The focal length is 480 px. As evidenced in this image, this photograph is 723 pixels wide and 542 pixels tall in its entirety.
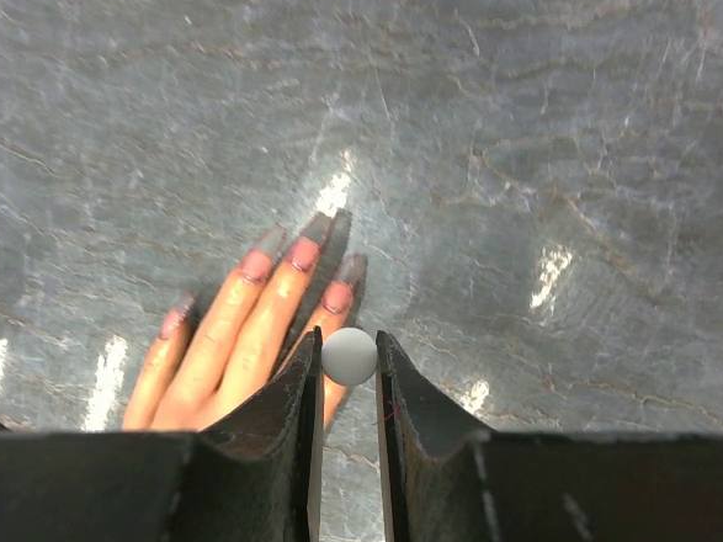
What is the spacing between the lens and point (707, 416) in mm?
174

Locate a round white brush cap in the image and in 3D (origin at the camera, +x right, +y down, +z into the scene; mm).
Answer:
(350, 359), at (-3, 25, 139)

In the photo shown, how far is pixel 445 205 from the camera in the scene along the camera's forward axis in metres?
0.19

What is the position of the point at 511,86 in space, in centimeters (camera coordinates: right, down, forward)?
(5.4, -6.6, 17.2)

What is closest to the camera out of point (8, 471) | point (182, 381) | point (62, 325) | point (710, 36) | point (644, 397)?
point (8, 471)

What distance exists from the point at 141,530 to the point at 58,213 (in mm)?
255

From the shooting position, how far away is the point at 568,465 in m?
0.03

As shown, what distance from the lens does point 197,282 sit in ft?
0.74

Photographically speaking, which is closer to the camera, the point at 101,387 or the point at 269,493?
the point at 269,493

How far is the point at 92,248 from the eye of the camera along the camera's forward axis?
0.24 m

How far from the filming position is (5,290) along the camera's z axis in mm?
260

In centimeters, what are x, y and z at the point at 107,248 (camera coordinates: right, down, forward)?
(-12.5, -1.1, 23.5)

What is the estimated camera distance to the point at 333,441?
22.0cm

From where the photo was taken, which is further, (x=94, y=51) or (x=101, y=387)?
(x=101, y=387)

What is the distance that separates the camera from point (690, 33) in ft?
0.51

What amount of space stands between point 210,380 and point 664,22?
0.690 ft

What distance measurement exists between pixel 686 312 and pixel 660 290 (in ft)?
0.04

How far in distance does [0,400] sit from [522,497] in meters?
0.34
